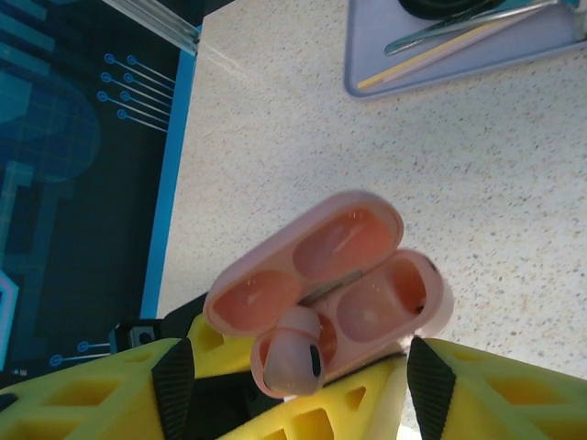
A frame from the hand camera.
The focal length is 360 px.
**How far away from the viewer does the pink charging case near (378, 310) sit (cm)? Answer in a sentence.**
The camera is separated from the pink charging case near (378, 310) by 9.4 centimeters.

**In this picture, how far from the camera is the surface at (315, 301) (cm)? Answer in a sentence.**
Seen from the camera, the surface at (315, 301) lies at a depth of 10.0 centimeters.

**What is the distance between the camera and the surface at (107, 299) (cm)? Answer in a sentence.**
From the viewpoint of this photo, the surface at (107, 299) is 65.8 centimeters away.

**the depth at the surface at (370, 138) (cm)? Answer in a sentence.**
Along the camera's viewing axis, the surface at (370, 138) is 43.7 centimeters out.

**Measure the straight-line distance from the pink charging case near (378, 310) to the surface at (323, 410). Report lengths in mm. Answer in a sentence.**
The distance of the pink charging case near (378, 310) from the surface at (323, 410) is about 33 millimeters.

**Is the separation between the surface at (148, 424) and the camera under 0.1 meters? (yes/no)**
yes

